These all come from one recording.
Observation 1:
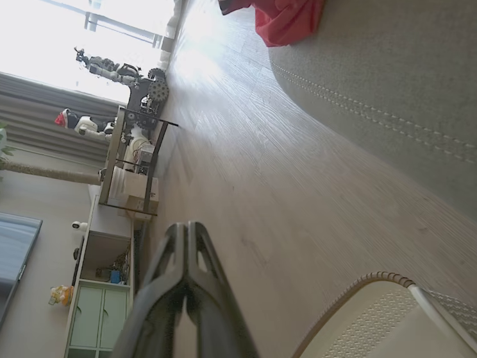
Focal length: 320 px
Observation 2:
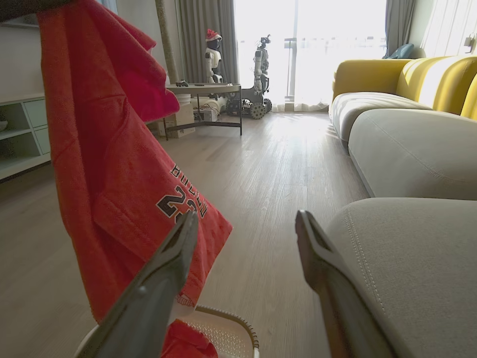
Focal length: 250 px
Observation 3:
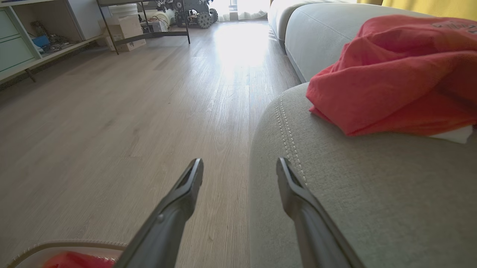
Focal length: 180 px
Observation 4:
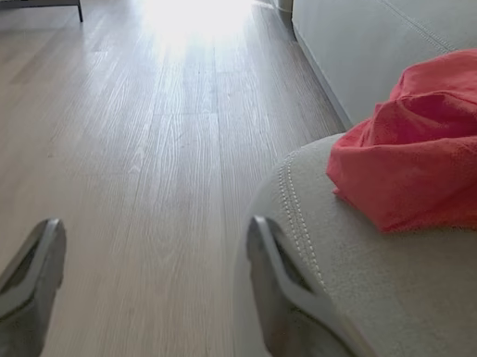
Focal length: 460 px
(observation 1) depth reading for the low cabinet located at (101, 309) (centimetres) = 174
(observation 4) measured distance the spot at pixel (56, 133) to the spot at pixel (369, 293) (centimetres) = 108
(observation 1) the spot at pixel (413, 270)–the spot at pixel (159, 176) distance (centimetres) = 231
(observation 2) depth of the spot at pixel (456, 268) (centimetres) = 30
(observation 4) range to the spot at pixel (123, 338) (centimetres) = 66
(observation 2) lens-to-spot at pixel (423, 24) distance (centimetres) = 262
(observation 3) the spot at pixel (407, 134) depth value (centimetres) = 15
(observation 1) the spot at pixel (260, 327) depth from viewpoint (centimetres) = 88
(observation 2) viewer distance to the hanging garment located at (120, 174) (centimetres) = 20
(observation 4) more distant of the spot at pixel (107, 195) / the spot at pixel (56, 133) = spot at pixel (56, 133)
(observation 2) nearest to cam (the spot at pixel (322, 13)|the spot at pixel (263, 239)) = spot at pixel (263, 239)
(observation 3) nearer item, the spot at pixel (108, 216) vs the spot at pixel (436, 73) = spot at pixel (436, 73)
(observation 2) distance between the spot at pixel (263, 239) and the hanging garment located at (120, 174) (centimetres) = 80
